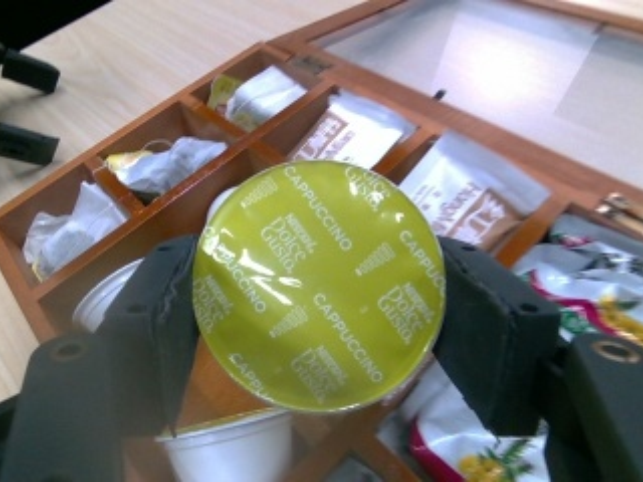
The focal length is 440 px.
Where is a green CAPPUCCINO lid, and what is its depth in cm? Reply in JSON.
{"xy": [318, 268], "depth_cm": 8.4}
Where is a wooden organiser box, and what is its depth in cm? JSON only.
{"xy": [334, 436], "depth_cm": 13.5}
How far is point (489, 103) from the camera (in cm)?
27.6
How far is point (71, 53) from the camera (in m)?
0.420
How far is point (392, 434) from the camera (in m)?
0.152
